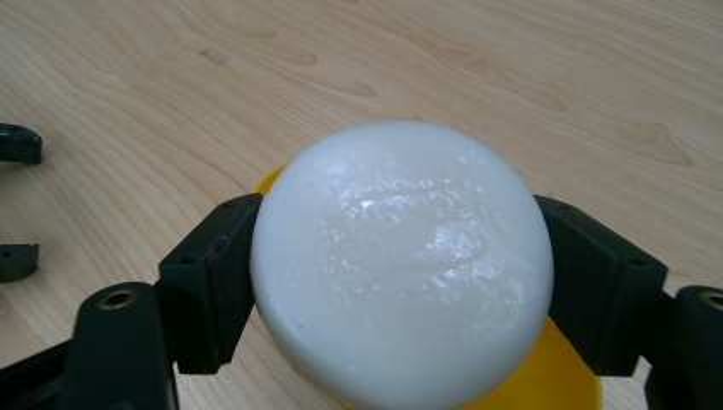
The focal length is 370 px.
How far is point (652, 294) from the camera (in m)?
0.066
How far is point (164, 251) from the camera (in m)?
0.188
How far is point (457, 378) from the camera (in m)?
0.066
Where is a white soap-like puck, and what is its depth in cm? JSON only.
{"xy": [403, 253], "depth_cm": 7.3}
